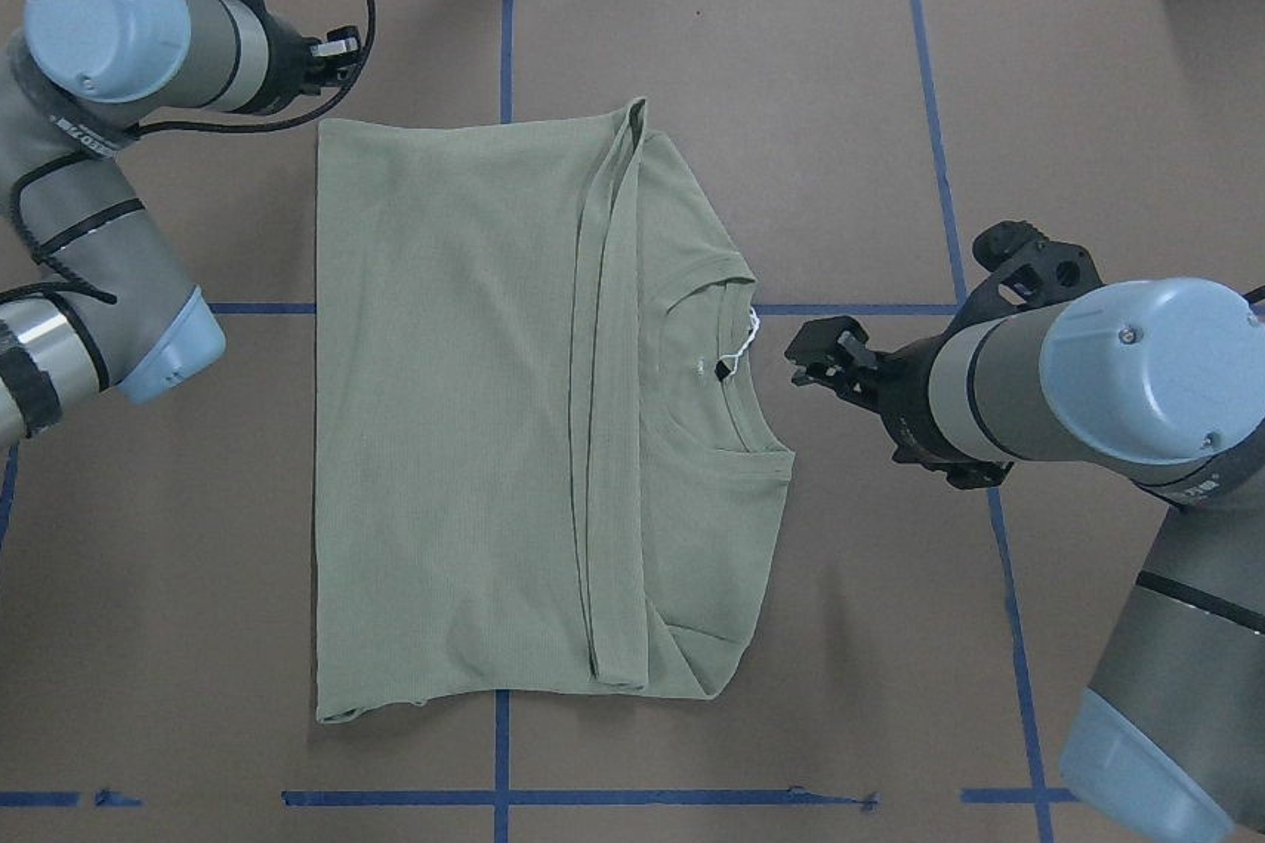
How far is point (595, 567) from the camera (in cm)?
80.7
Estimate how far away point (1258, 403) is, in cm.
41.3
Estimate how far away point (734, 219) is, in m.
0.930
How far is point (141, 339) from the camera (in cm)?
63.4
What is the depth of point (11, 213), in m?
0.623
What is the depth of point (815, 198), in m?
0.939
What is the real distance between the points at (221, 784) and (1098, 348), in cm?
64.1
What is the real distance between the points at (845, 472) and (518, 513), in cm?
27.2
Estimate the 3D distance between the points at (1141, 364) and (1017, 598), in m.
0.457
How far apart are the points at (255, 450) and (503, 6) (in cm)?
50.6
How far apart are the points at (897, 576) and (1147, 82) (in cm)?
56.4
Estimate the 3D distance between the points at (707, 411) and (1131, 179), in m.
0.468
